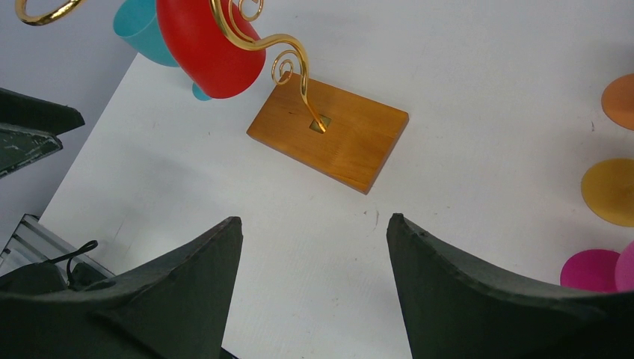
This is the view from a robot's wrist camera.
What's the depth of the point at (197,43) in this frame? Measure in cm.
27.5 cm
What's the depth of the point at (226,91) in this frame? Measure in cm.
32.9 cm
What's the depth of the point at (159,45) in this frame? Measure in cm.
45.2 cm
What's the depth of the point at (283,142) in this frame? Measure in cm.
47.4 cm
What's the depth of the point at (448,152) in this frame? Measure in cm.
41.1 cm
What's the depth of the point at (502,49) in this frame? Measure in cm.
43.1 cm
